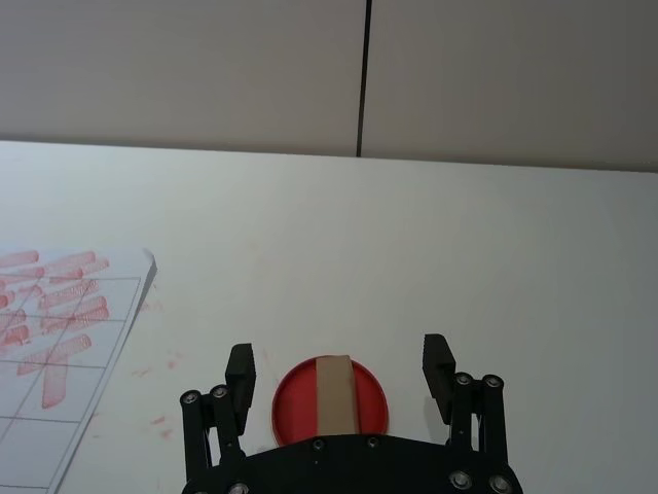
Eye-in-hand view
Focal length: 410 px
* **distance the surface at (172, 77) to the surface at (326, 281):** 22 cm
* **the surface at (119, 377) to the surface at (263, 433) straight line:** 10 cm
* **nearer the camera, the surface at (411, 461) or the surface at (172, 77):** the surface at (411, 461)
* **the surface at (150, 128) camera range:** 39 cm
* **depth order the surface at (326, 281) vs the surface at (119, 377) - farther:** the surface at (326, 281)
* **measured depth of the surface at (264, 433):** 23 cm
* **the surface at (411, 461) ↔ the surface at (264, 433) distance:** 15 cm
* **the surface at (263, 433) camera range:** 23 cm
